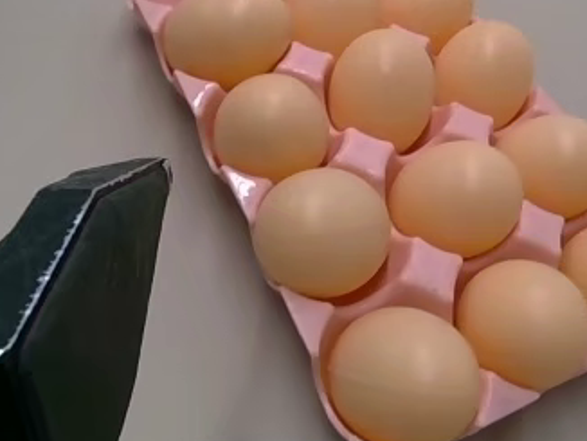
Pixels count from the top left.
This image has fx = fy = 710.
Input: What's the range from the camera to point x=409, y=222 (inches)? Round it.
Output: 9 inches
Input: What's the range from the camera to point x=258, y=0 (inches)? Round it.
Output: 10 inches
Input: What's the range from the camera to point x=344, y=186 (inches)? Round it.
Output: 8 inches
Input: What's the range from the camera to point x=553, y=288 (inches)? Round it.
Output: 8 inches
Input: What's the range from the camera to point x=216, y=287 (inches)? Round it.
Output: 10 inches
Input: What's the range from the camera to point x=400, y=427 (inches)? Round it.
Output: 8 inches
